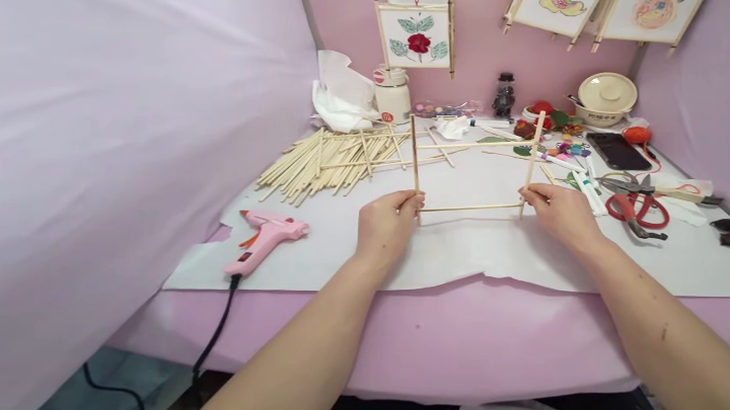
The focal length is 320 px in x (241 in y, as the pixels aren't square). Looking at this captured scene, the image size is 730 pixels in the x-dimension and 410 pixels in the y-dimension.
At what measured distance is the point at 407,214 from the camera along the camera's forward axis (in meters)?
0.428

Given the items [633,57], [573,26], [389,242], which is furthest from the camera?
[633,57]

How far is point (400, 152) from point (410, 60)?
24.9 cm

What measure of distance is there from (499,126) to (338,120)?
384mm

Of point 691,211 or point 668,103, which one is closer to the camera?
point 691,211

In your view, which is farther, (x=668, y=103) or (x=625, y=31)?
(x=668, y=103)

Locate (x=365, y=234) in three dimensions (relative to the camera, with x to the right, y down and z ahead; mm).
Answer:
(4, 44, 415)

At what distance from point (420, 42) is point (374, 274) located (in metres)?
0.539

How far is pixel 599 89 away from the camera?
0.595 meters

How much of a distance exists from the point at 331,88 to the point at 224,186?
1.326ft

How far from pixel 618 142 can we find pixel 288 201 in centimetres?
79.8

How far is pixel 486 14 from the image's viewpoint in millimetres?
590

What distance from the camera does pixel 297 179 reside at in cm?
64.8

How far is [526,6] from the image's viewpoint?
0.444 meters

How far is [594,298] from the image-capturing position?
0.361 meters

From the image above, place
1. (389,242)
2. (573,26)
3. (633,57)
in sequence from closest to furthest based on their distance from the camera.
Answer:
(389,242) < (573,26) < (633,57)

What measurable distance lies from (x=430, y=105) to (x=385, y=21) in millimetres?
312

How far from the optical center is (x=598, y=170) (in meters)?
0.521

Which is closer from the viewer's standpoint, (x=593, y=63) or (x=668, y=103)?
(x=668, y=103)

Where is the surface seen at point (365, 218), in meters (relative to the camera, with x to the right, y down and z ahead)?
(0.003, 0.020, 0.420)

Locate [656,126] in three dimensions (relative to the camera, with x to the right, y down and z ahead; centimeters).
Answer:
(61.5, -21.0, 53.5)

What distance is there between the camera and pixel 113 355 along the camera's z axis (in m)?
0.719

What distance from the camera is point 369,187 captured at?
602 mm
